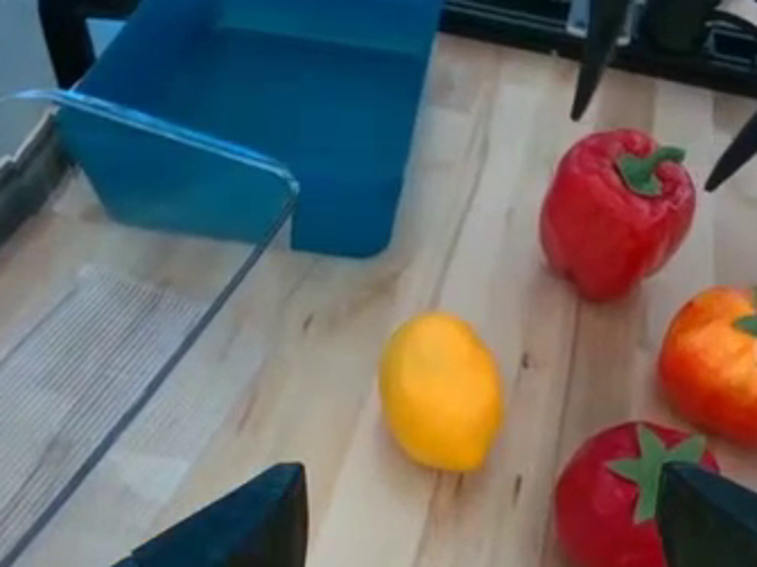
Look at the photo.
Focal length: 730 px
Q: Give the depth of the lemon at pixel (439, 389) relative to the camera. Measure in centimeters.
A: 31.7
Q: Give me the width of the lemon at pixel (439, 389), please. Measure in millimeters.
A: 54
